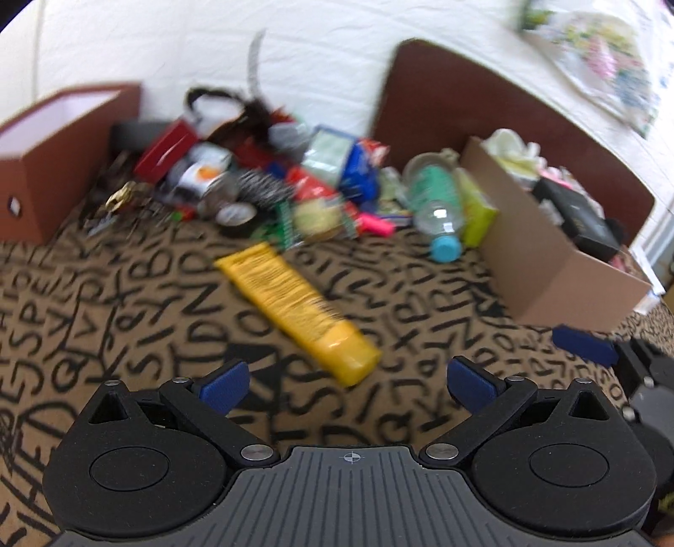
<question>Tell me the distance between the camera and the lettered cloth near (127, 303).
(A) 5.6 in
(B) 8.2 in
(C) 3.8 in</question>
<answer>B</answer>
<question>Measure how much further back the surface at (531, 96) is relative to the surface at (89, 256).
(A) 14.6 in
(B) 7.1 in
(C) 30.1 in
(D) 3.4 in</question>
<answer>B</answer>
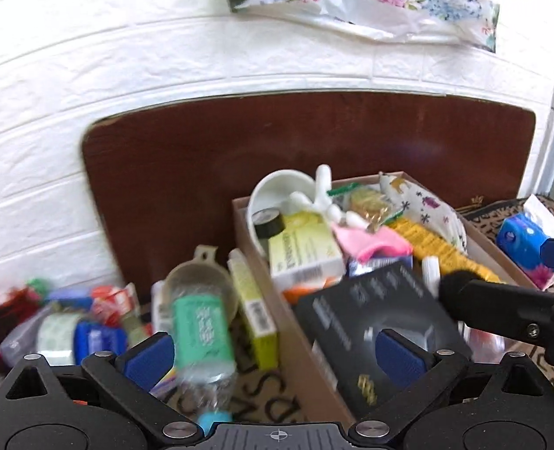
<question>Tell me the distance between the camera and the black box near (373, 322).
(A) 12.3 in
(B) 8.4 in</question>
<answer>B</answer>
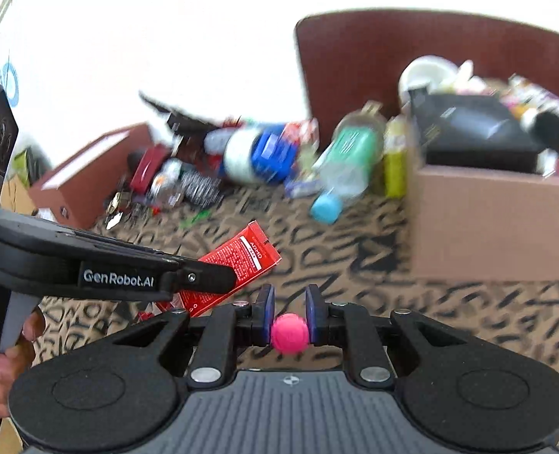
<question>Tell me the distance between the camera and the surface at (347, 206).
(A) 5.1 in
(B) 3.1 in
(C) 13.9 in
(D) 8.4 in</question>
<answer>C</answer>
